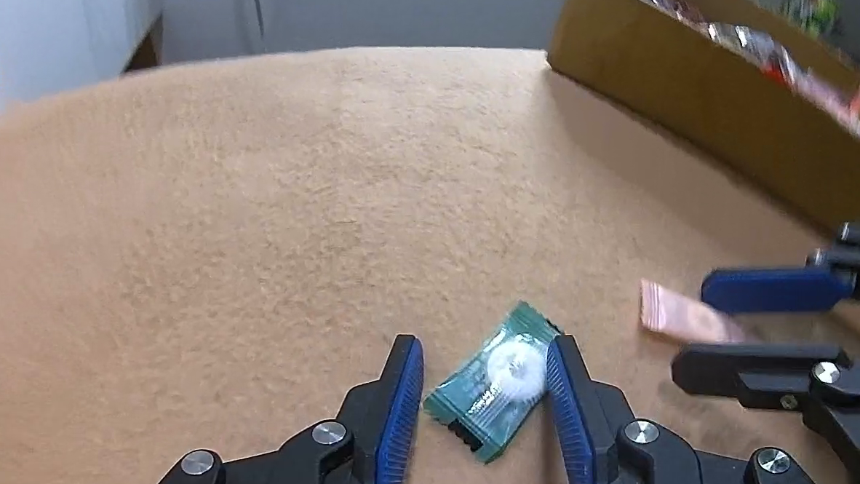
Q1. Compared with the right side of the image, does the left side show more or less of the cardboard box located at (633, 52)? Format: JSON
A1. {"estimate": "less"}

Q2. Would tapping the pink packet located at (674, 315) from the right move it closer to the middle of the image? Format: JSON
A2. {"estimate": "yes"}

Q3. If a hand at the photo's centre retreats from the pink packet located at (674, 315), does it go right or left? Format: JSON
A3. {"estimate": "left"}

